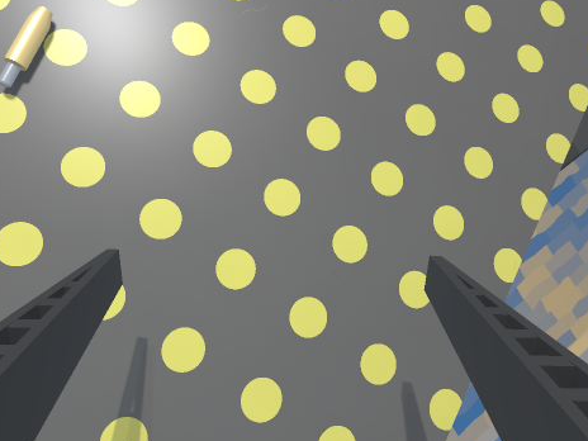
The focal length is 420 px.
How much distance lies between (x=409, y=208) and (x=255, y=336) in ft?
0.347

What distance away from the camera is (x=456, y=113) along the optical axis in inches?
9.75

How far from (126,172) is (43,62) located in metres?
0.065

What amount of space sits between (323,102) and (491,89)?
0.360 feet

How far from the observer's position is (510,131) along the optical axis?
25.6cm

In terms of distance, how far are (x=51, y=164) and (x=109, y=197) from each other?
0.030 metres

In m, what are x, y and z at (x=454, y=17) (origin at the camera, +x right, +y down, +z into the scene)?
(0.099, -0.126, 0.257)

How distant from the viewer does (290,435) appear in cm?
19.8

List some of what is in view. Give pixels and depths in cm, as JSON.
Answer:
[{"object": "plug", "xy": [25, 44], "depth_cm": 17.9}]

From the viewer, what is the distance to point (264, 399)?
0.646 feet

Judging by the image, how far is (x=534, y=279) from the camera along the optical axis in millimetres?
1106

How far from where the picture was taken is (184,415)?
0.187 m

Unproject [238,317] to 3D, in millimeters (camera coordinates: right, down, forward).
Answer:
(-26, 45, 198)

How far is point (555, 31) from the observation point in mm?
278

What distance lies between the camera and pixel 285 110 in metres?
0.219
